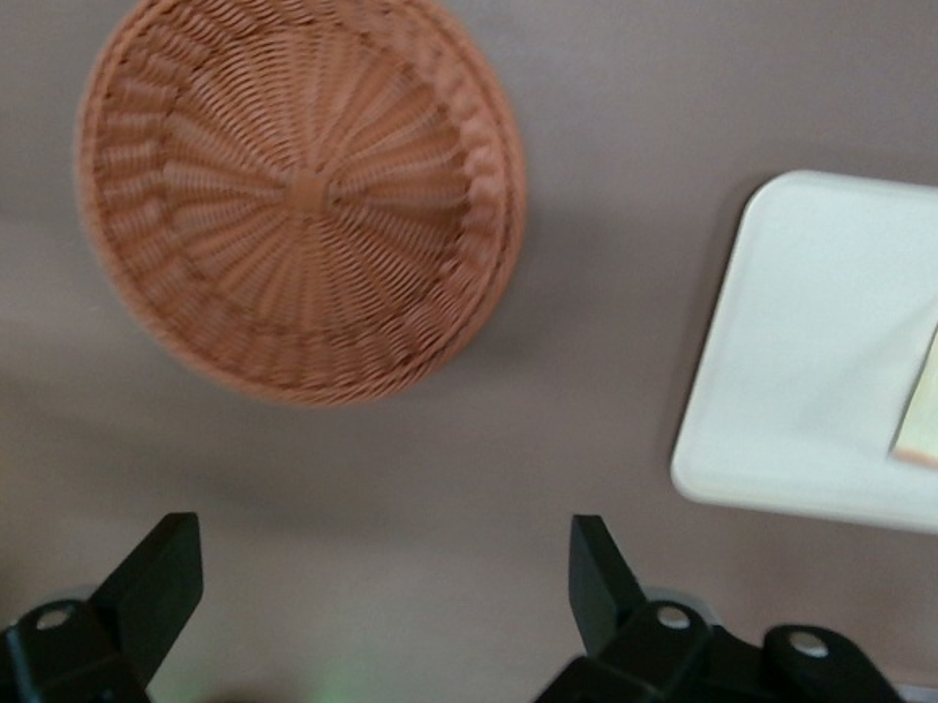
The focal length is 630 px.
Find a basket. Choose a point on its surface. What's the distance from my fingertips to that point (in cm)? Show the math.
Where the fingertips would meet: at (390, 524), depth ≈ 16.3 cm
Basket: at (305, 180), depth ≈ 44.5 cm
Forward = object depth - fingertip depth = 44.5 - 16.3 = 28.2 cm
Right of the fingertips ≈ -8.1 cm
Down from the fingertips ≈ -15.3 cm
Straight-line distance = √(forward² + right² + down²) = √(28.2² + (-8.1)² + (-15.3)²) = 33.1 cm
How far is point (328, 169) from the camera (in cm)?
44.1
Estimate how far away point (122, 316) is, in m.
0.499
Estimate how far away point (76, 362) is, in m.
0.515
